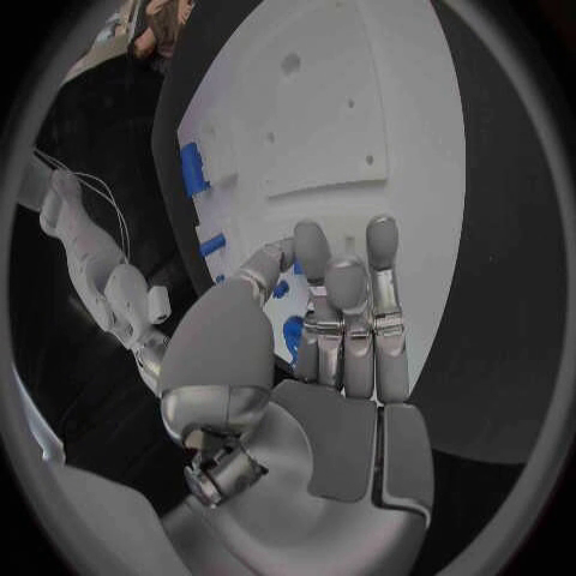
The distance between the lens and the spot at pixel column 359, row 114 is 7.3 centimeters.
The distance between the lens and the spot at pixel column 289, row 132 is 10.6 centimeters.
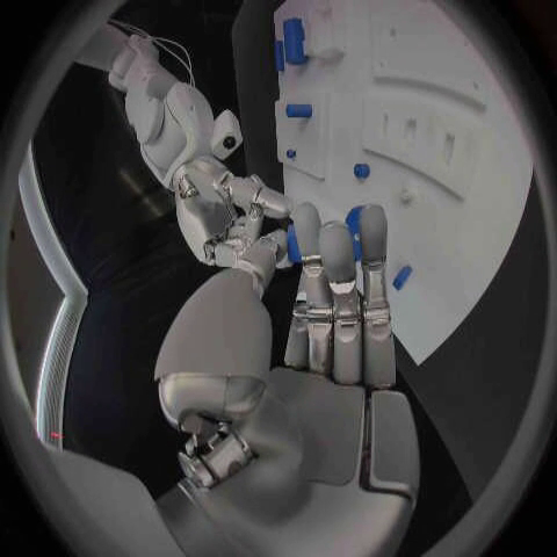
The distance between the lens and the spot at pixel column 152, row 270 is 95.2 centimeters.
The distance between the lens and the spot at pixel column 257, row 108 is 34.9 centimeters.
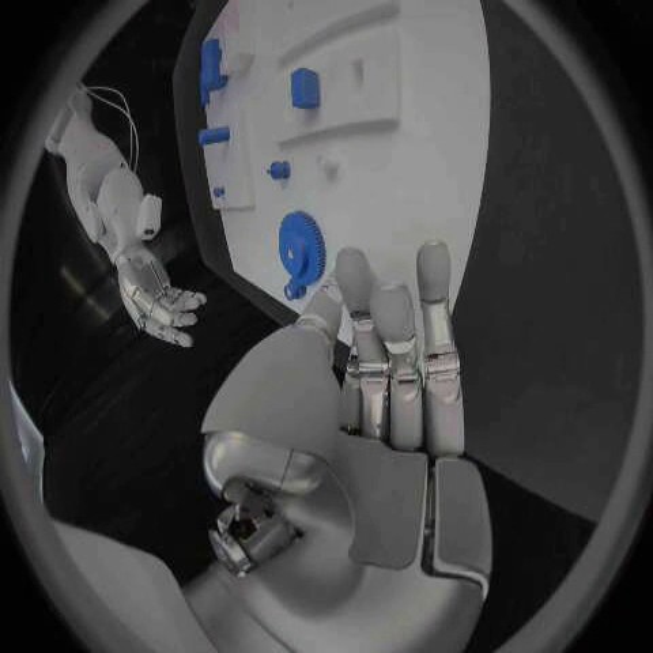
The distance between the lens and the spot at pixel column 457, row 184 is 7.9 centimeters.
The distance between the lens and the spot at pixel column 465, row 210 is 8.2 centimeters.
